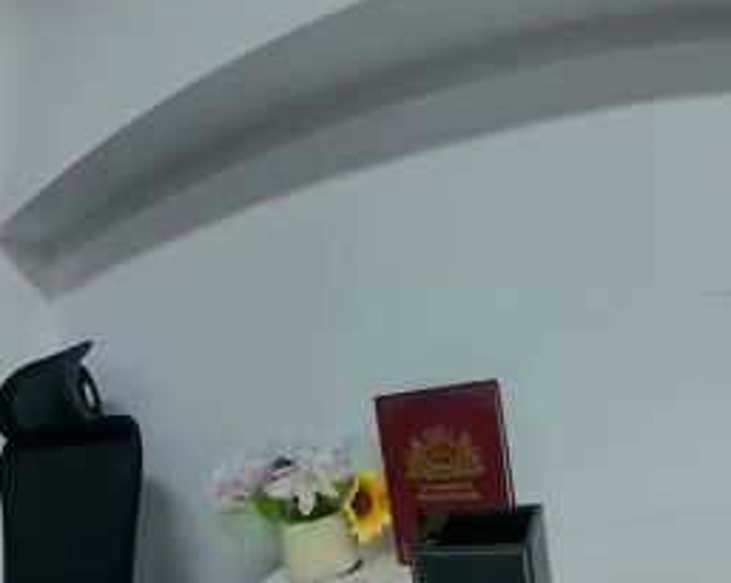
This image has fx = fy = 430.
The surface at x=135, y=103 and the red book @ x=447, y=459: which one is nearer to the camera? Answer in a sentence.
Out of the surface at x=135, y=103 and the red book @ x=447, y=459, closest to the camera is the red book @ x=447, y=459.
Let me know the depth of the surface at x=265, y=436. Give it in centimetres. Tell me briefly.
The surface at x=265, y=436 appears at a camera distance of 68.6cm.
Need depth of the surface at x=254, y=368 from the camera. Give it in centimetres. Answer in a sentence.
From where the picture was taken, the surface at x=254, y=368 is about 71.0cm away.
